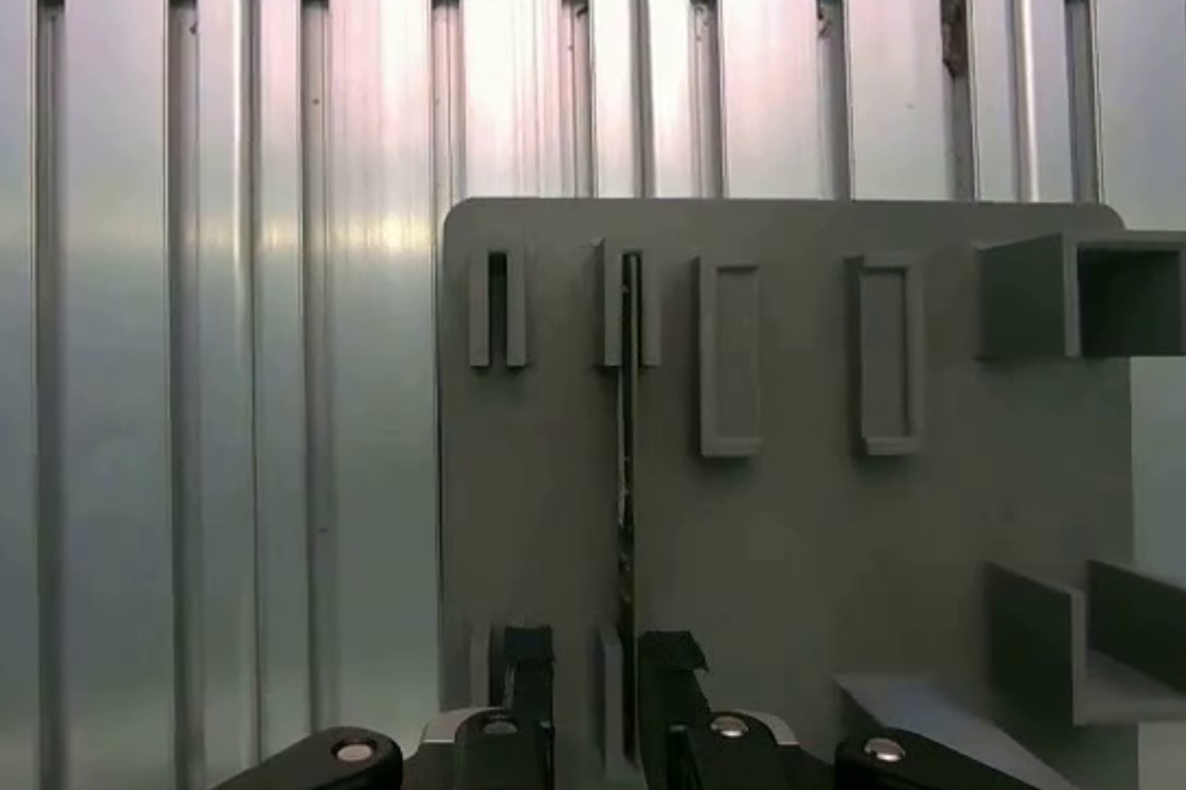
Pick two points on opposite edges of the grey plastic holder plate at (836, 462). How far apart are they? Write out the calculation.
Real span: about 20.5 cm
Edges: (442, 476), (1128, 476)
Span in pixels = 1128 - 442 = 686 px
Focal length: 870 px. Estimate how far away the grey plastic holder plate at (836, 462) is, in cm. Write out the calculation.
Distance from the camera = focal length * real span / span in pixels = 870 * 20.5 / 686 = 26.0 cm
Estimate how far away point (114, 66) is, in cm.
25.9
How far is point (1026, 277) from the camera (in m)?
0.234
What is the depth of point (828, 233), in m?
0.255
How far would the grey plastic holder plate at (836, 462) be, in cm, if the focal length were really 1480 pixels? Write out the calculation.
Distance from the camera = focal length * real span / span in pixels = 1480 * 20.5 / 686 = 44.2 cm
